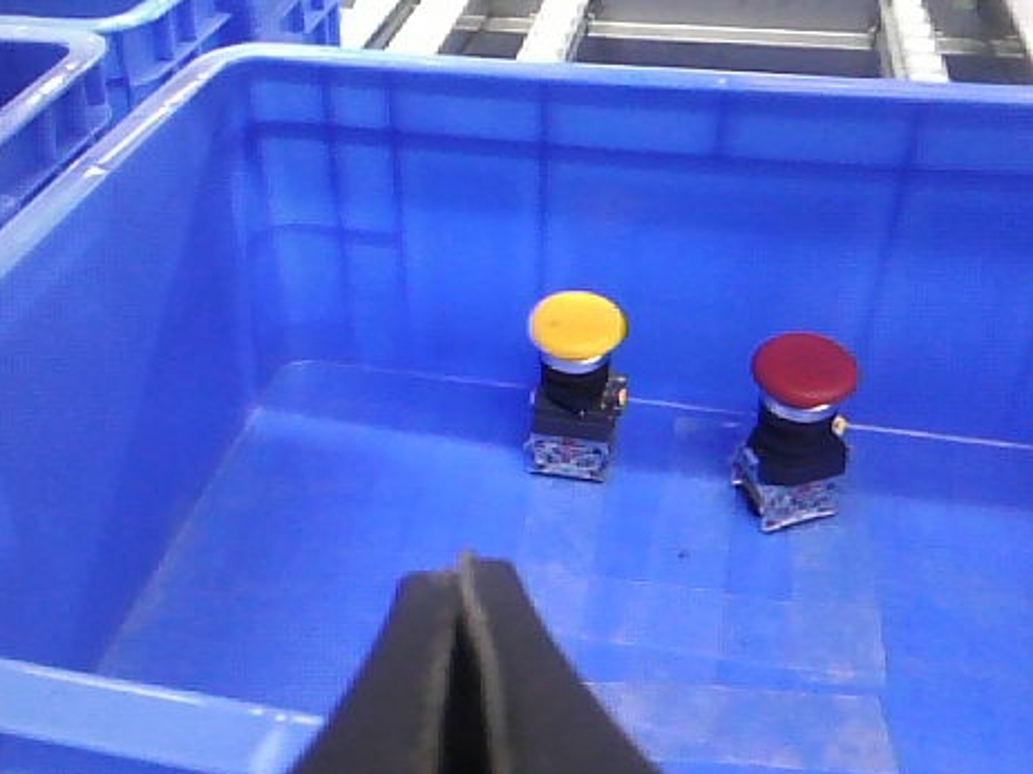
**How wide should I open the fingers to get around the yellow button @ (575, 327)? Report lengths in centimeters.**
4

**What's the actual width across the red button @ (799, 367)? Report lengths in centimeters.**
4

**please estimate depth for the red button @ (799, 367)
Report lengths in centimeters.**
40

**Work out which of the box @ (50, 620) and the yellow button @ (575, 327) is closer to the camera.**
box

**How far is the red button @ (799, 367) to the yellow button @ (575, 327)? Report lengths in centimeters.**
8

